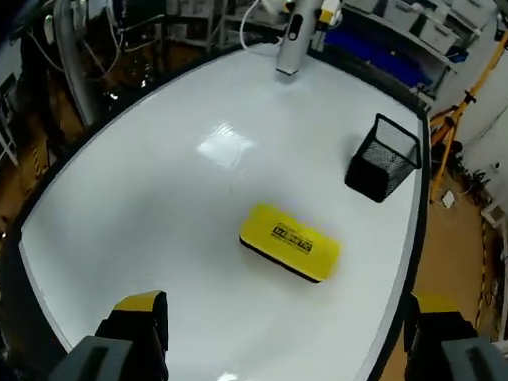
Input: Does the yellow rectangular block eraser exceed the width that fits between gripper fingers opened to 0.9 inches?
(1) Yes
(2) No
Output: 1
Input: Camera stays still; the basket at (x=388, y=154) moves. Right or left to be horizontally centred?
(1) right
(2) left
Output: 2
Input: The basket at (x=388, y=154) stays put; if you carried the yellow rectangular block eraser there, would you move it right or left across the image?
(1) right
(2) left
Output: 1
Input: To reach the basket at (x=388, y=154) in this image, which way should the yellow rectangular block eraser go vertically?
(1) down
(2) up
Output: 2
